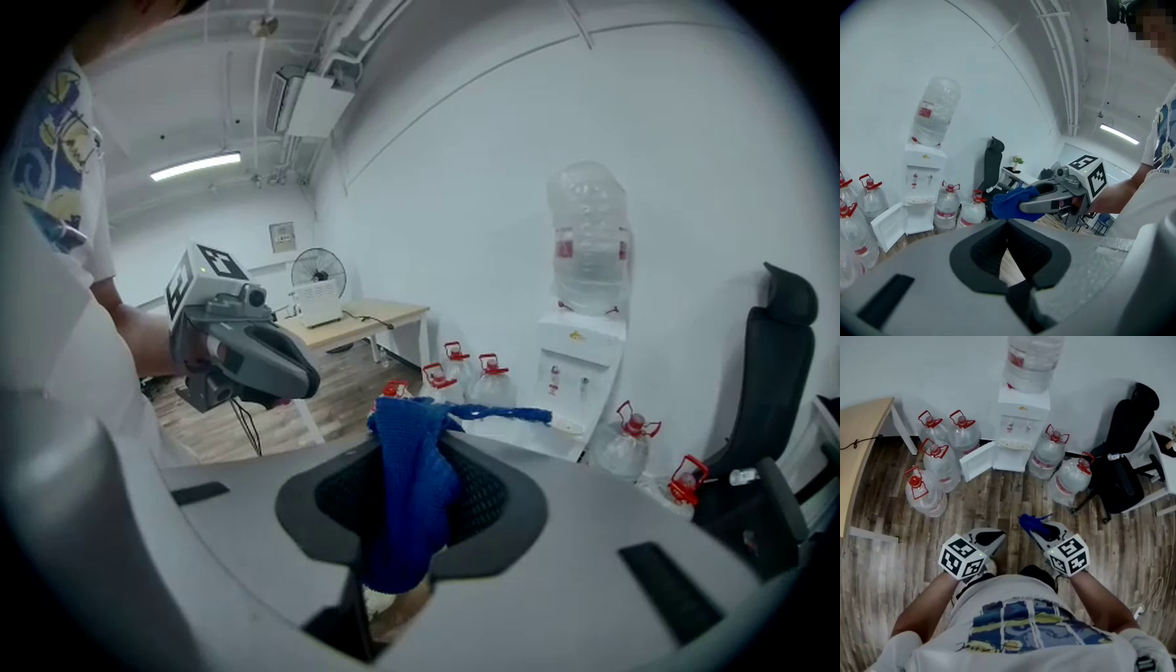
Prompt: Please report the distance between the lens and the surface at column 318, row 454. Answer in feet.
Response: Around 0.2 feet.

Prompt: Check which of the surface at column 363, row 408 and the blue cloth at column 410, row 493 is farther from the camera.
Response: The surface at column 363, row 408.

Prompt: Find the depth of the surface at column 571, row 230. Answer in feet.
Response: Around 1.7 feet.

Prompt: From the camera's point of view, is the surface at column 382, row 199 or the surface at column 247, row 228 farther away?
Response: The surface at column 247, row 228.

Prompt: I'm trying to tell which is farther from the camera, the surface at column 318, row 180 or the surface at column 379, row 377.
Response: The surface at column 318, row 180.

